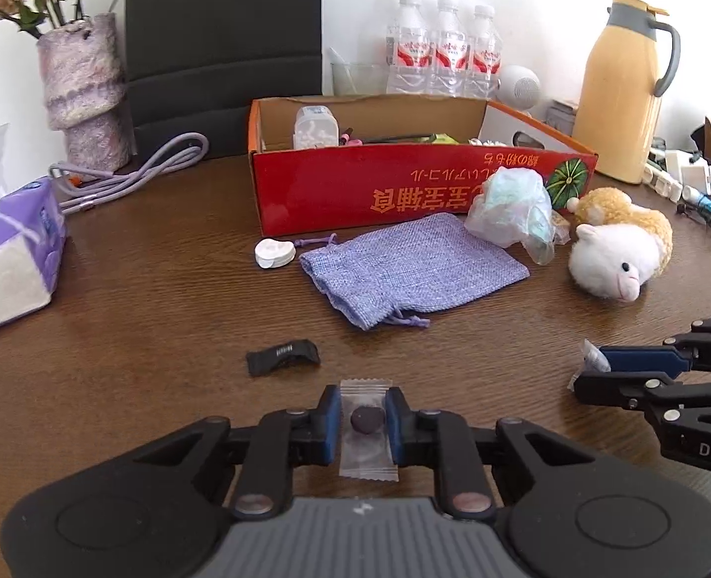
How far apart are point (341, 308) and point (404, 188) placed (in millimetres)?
124

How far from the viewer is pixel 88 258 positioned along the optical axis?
273 mm

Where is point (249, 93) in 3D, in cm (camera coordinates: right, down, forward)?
(-13.5, -24.9, 41.4)

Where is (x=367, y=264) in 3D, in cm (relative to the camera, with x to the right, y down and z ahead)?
(0.8, -1.6, 24.1)

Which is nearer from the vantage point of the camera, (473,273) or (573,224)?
(473,273)

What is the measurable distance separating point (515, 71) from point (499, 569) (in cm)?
66.3

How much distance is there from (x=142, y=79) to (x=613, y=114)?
0.665 metres

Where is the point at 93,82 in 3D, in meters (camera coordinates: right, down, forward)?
(-0.346, -0.276, 0.342)

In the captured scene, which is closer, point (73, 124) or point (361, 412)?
point (361, 412)

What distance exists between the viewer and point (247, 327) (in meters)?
0.213

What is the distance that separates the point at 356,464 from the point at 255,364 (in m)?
0.084

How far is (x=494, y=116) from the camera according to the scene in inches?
18.20

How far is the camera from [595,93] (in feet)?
1.409

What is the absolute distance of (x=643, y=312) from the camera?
227mm

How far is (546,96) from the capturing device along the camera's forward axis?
1.935 feet

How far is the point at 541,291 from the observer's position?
24.4cm

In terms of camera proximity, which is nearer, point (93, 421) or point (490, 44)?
point (93, 421)

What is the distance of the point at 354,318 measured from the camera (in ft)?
0.671

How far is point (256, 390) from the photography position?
179 millimetres

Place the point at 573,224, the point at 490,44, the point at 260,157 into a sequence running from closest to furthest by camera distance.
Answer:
the point at 260,157 → the point at 573,224 → the point at 490,44

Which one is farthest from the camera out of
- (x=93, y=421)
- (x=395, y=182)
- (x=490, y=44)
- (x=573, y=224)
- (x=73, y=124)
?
(x=490, y=44)

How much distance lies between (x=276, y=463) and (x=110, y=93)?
53.3 centimetres

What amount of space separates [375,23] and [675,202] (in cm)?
57.3
